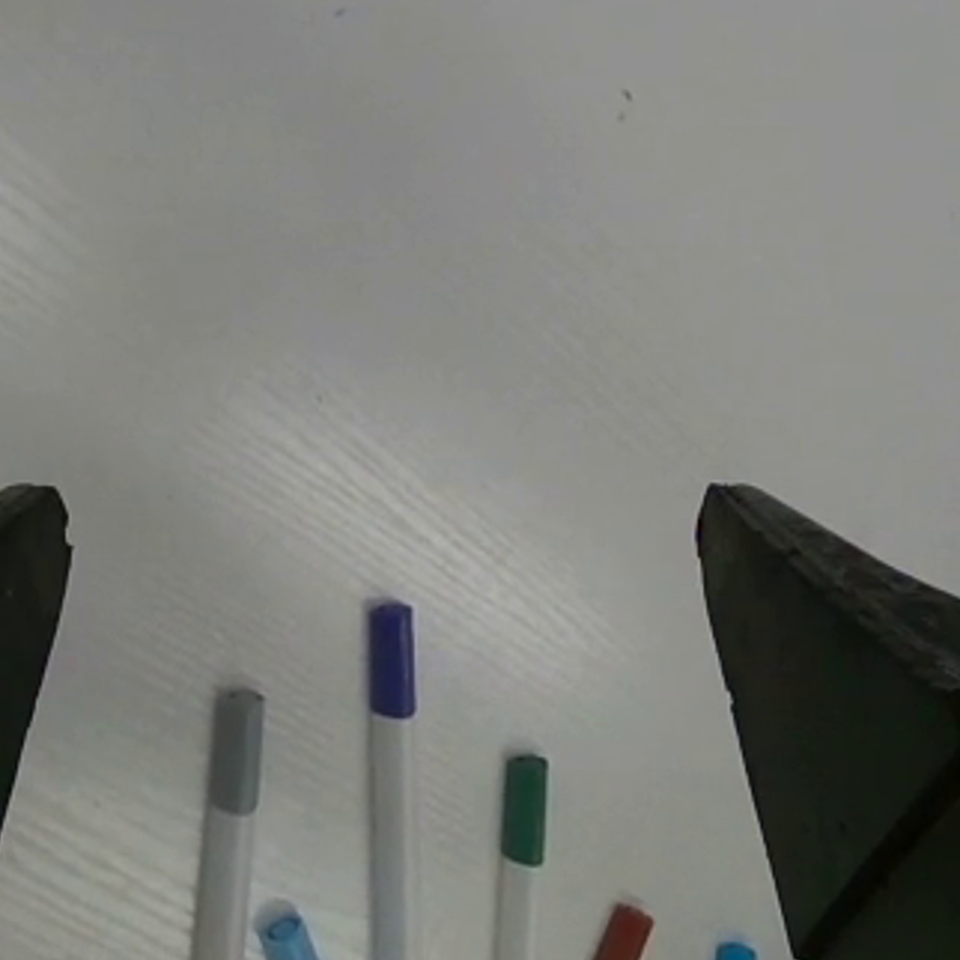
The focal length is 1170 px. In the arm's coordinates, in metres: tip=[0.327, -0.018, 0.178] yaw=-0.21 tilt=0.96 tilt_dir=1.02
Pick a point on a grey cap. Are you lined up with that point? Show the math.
Grey cap: at (234, 749)
Spot straight below the gripper: (126, 442)
Gap right in the picture ≈ 0.028 m
Gap up in the picture ≈ -0.083 m
Picture right, in the arm's axes = (cos(yaw), sin(yaw)) = (cos(-0.21), sin(-0.21)) = (0.978, -0.208)
Picture up, in the arm's axes = (-sin(yaw), cos(yaw)) = (0.208, 0.978)
Move = gap right × picture right + gap up × picture up = 0.028 × (0.978, -0.208) + (-0.083) × (0.208, 0.978) = (0.010, -0.087) m
New position = tip + move = (0.327, -0.018) + (0.010, -0.087) = (0.337, -0.105) m
Length of the move = √(0.010² + (-0.087)²) = 0.088 m
Lined up (within 0.02 m)? 0.088 ≥ 0.02, so no
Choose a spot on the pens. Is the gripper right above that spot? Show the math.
Pens: at (395, 669)
Spot straight below the gripper: (126, 442)
Gap right in the picture ≈ 0.073 m
Gap up in the picture ≈ -0.066 m
Picture right, in the arm's axes = (cos(yaw), sin(yaw)) = (cos(-0.21), sin(-0.21)) = (0.978, -0.208)
Picture up, in the arm's axes = (-sin(yaw), cos(yaw)) = (0.208, 0.978)
Move = gap right × picture right + gap up × picture up = 0.073 × (0.978, -0.208) + (-0.066) × (0.208, 0.978) = (0.058, -0.080) m
New position = tip + move = (0.327, -0.018) + (0.058, -0.080) = (0.385, -0.098) m
Length of the move = √(0.058² + (-0.080)²) = 0.099 m
Lined up (within 0.02 m)? 0.099 ≥ 0.02, so no
